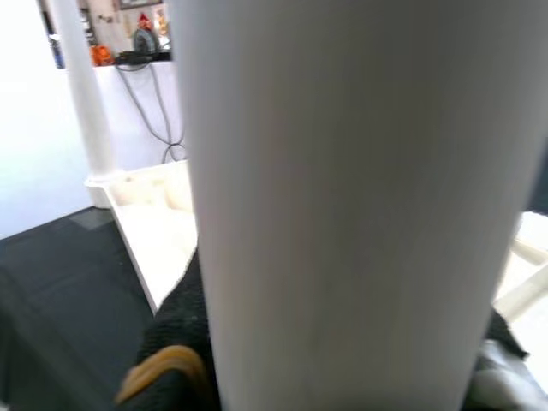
Q: Depth reading at the leg near column 360, row 205? Reply in plain English.
A: The leg near column 360, row 205 lies at roughly 5.1 cm from the camera.
Q: Distance of the spot at column 190, row 267 from the lens? Reply in plain English.
A: The spot at column 190, row 267 lies at roughly 8.1 cm from the camera.
Q: From this vantage point, how far off is the spot at column 286, row 318? Reply in plain English.
A: Along the camera's viewing axis, the spot at column 286, row 318 is 6.0 cm out.
Q: Compared with the spot at column 431, row 337, is the spot at column 66, row 15 closer to the camera?
A: no
Q: Depth reading at the spot at column 296, row 333? Reply in plain English.
A: The z-distance from the camera to the spot at column 296, row 333 is 6.1 cm.
Q: How far into the scene is the spot at column 332, row 351, counting from the camera? Reply in plain English.
A: Relative to the camera, the spot at column 332, row 351 sits at a depth of 6.1 cm.
Q: Could you estimate how far the spot at column 343, row 79 is from the camera? Reply in plain English.
A: Seen from the camera, the spot at column 343, row 79 lies at a depth of 4.5 cm.
Q: What's the as-the-crow-flies distance from the leg near column 360, row 205 to the spot at column 431, row 337? Reply in plain English.
A: The spot at column 431, row 337 lies at a distance from the leg near column 360, row 205 of about 2.9 cm.
